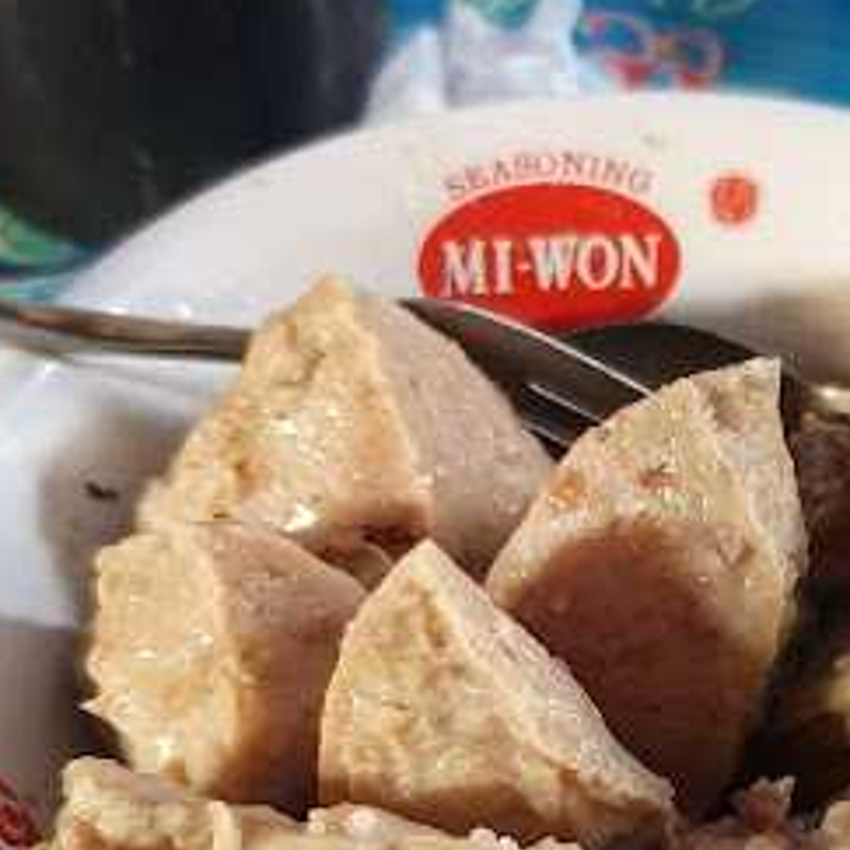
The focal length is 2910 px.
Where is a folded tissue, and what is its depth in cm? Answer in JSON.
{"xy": [487, 61], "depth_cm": 44.9}
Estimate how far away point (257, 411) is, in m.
0.316
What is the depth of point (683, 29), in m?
0.477
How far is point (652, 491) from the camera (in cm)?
30.6
